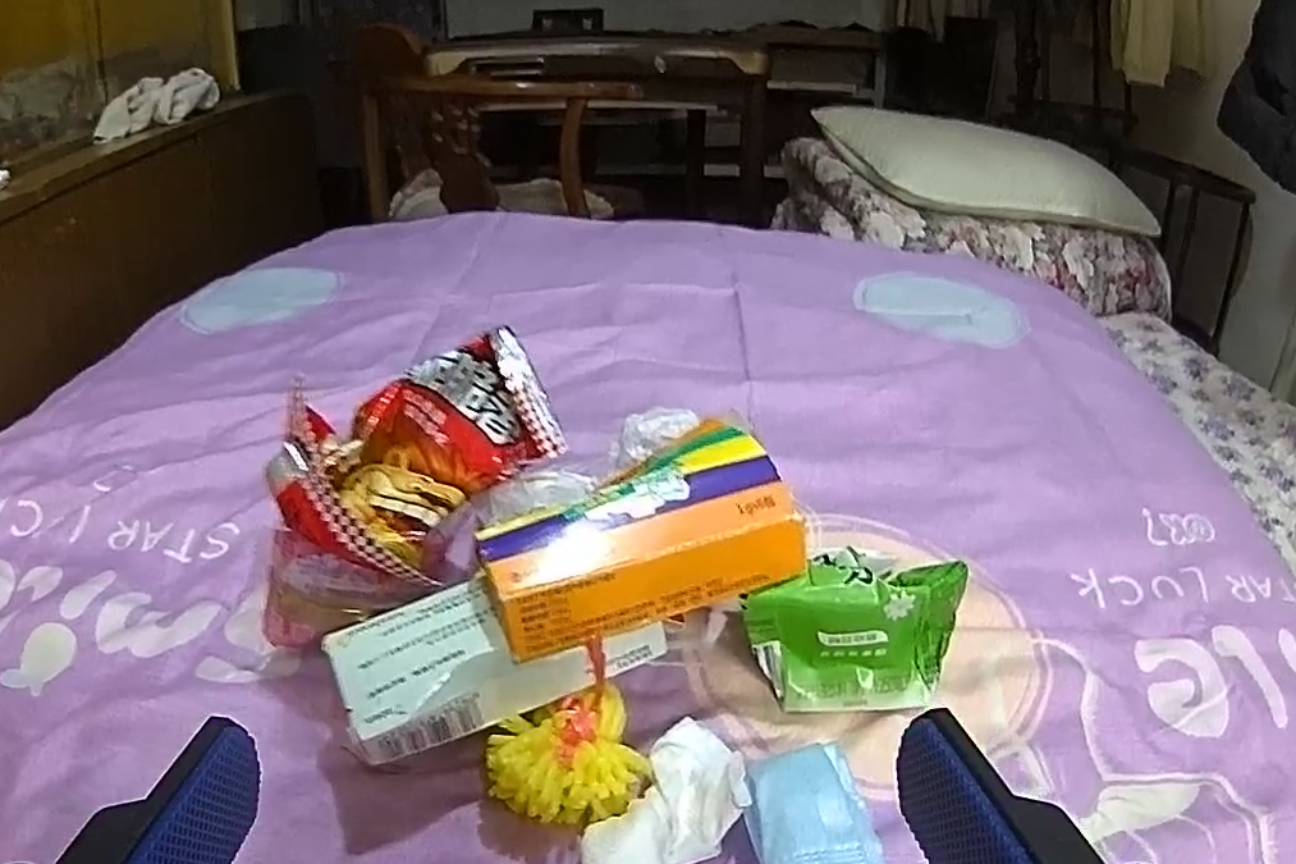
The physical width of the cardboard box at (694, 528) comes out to 5 cm.
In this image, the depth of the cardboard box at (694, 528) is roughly 24 cm.
